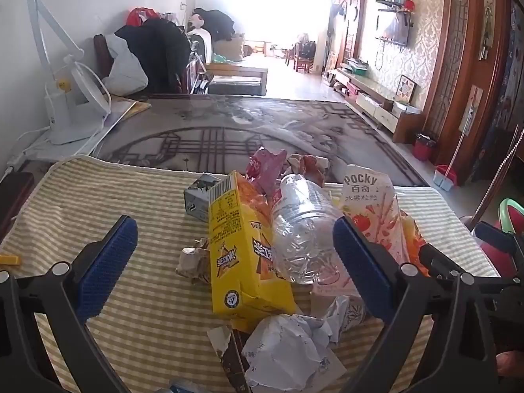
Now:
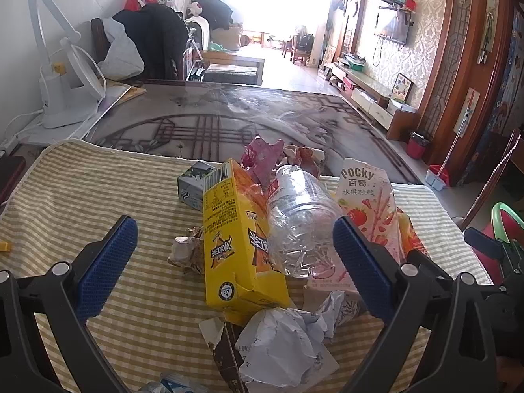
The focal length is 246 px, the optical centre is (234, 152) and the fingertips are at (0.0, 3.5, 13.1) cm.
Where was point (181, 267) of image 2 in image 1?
[189, 277]
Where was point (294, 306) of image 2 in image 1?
[300, 313]
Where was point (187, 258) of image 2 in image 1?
[194, 269]
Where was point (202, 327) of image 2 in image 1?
[210, 335]
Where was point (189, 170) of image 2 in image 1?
[195, 183]
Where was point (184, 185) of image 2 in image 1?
[191, 198]
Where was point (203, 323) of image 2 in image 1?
[211, 331]
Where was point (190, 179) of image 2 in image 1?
[196, 192]
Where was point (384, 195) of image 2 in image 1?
[387, 199]
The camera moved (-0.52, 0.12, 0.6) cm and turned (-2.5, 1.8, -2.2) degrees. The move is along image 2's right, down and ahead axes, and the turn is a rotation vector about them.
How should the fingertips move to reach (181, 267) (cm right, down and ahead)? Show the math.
In image 1: (189, 277)
Lens distortion: too large to triangulate
Depth by eye ~ 23.8 cm
Right of the camera ~ -5.7 cm
Down from the camera ~ 12.3 cm
From the fingertips = (right, down, depth) - fingertips = (-5.7, 12.3, 23.8) - (0.0, 3.5, 13.1) = (-5.7, 8.8, 10.7) cm
Is that point where the fingertips would close? no
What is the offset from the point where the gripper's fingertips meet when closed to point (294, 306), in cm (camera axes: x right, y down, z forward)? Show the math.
In image 1: (300, 313)
Lens distortion: significant, but it mostly cancels in the depth
Without the rotation = (300, 313) rotated by (2.5, -1.8, 2.2) degrees = (284, 299)
Shift in x = 284 - 294 = -10 px
Pixels from centre = 284 - 234 = 50 px
Depth = (focal length * move right - pixels from centre * move ahead) / shift = (246 * (-0.52) - 50 * 0.6) / (-10) = (-127.92 - 30) / (-10) = -157.92 / (-10) = 15.8 cm
Right of the camera ~ 4.6 cm
Down from the camera ~ 11.9 cm
From the fingertips = (right, down, depth) - fingertips = (4.6, 11.9, 15.8) - (0.0, 3.5, 13.1) = (4.6, 8.4, 2.7) cm
Is that point where the fingertips would close? no
